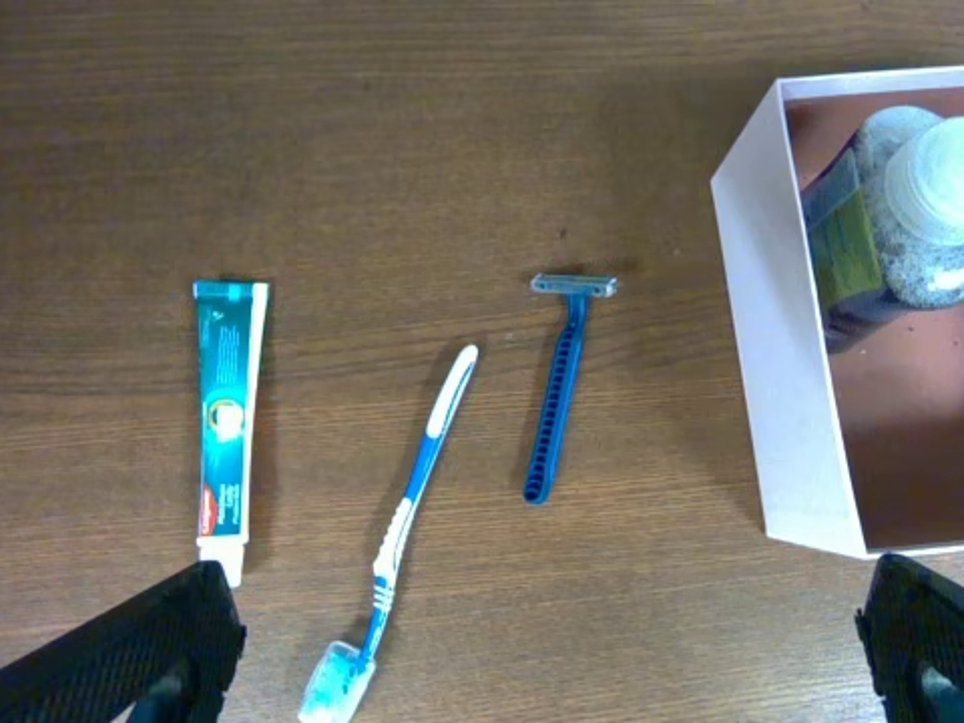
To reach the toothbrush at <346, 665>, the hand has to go left.
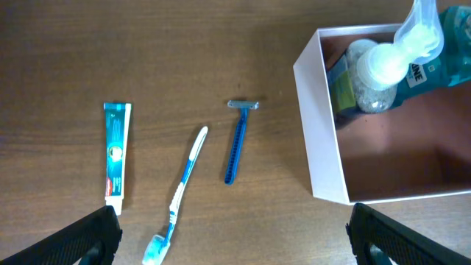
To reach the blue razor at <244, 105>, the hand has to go right.
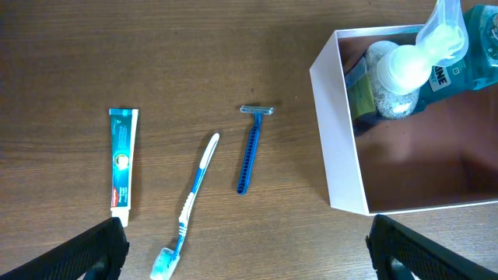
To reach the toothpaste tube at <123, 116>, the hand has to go left.
